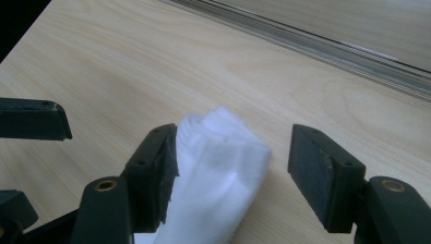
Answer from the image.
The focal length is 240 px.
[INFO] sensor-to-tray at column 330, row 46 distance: 17 centimetres.
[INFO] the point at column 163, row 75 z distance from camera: 21 centimetres.
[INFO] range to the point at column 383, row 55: 16 centimetres.
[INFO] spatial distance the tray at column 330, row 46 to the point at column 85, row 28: 25 centimetres.
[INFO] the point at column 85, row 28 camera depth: 27 centimetres.
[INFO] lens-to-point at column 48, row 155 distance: 22 centimetres.
